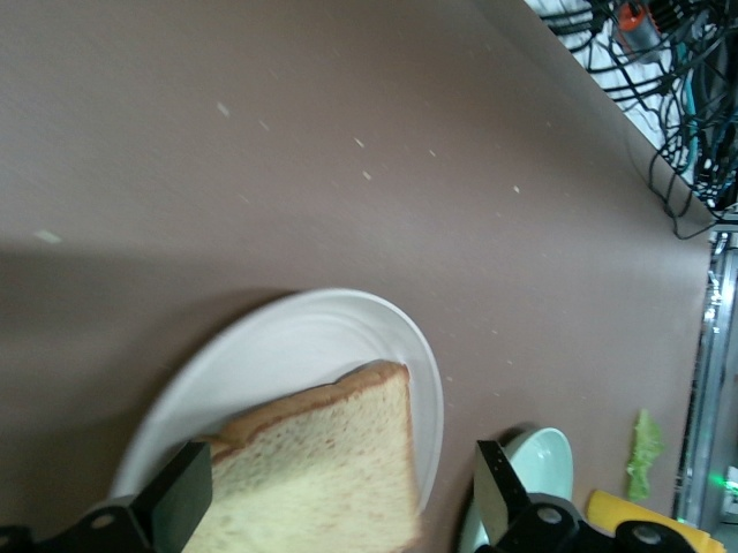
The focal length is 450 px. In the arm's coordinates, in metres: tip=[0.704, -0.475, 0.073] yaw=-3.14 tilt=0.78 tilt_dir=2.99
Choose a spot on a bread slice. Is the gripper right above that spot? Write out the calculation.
Bread slice: at (314, 469)
Going straight down, the gripper lands at: (243, 390)
Offset right in the picture ≈ 0.027 m
Offset up in the picture ≈ -0.048 m
Picture right, in the arm's axes = (cos(yaw), sin(yaw)) = (cos(-3.14), sin(-3.14)) = (-1.000, -0.002)
Picture up, in the arm's axes = (-sin(yaw), cos(yaw)) = (0.002, -1.000)
Move = offset right × picture right + offset up × picture up = 0.027 × (-1.000, -0.002) + (-0.048) × (0.002, -1.000) = (-0.027, 0.048) m
New position = tip + move = (0.704, -0.475) + (-0.027, 0.048) = (0.677, -0.427) m
Length of the move = √((-0.027)² + 0.048²) = 0.055 m
Lined up (within 0.02 m)? 0.055 ≥ 0.02, so no
